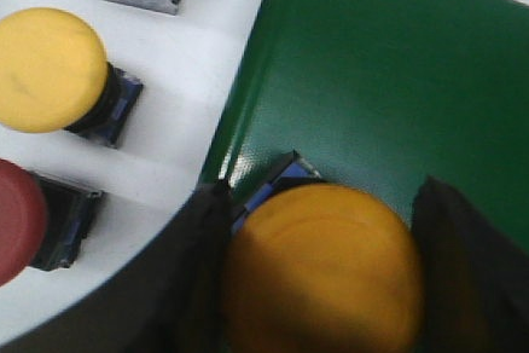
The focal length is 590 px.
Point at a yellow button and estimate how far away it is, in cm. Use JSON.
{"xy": [39, 64], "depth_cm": 17.7}
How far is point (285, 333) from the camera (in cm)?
10.5
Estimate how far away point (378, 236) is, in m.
0.110
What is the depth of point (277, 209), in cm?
11.3
